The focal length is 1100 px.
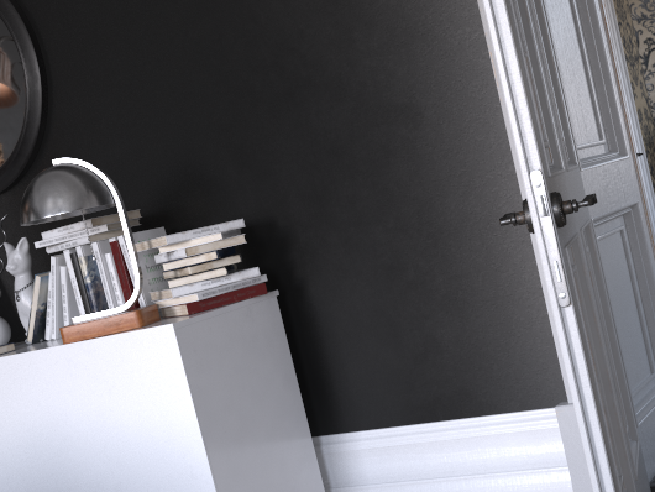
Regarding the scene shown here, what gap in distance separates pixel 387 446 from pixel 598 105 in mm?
1409

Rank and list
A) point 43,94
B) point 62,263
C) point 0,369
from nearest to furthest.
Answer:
point 0,369
point 62,263
point 43,94

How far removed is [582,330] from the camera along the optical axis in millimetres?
2384

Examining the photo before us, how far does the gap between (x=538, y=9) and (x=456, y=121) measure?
472mm

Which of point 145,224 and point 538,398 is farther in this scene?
point 145,224

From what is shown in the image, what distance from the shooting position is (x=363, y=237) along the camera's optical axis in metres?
3.74

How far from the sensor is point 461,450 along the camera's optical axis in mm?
3640

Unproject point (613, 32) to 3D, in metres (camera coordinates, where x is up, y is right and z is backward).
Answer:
(1.90, 2.55, -9.69)

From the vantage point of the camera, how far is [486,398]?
11.8 ft

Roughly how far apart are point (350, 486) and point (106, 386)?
0.95 m

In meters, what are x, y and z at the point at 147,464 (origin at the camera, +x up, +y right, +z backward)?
(-0.70, -0.57, -3.52)

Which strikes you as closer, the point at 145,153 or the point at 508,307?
the point at 508,307

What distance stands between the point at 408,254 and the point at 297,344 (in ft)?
1.90

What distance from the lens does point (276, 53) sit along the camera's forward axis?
3.82 m

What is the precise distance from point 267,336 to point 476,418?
76 centimetres

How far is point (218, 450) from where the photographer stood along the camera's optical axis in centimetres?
343

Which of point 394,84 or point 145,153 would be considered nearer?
point 394,84

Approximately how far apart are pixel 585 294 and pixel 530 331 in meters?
0.74

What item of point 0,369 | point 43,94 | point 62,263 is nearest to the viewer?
point 0,369

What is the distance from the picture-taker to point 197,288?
367 cm

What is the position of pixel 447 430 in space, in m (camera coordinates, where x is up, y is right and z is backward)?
(-0.62, 0.41, -3.66)

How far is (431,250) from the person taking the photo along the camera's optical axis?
3612 millimetres

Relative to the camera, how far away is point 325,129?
12.3 feet
